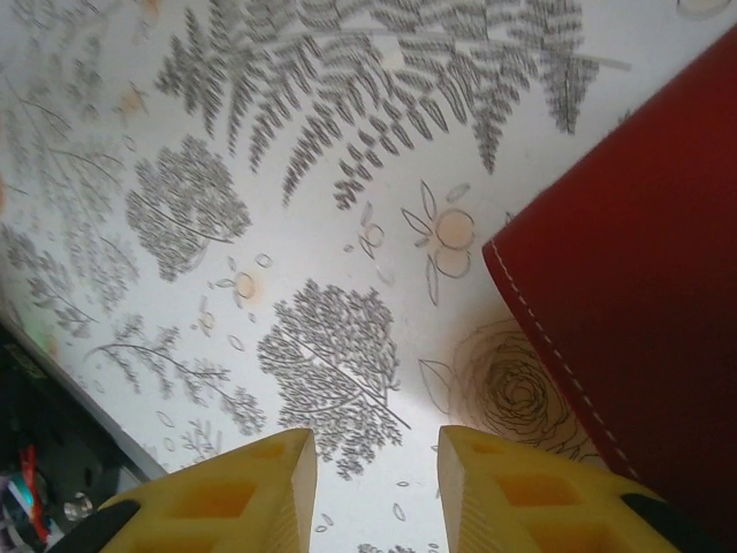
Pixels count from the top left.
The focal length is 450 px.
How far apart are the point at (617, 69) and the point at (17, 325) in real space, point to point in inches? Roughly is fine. 13 inches.
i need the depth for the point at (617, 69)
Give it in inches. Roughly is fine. 4 inches.
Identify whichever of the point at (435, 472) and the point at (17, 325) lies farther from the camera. The point at (17, 325).
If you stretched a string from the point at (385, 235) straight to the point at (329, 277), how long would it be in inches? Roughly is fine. 1 inch.
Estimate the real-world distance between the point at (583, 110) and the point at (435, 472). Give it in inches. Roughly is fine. 4 inches.
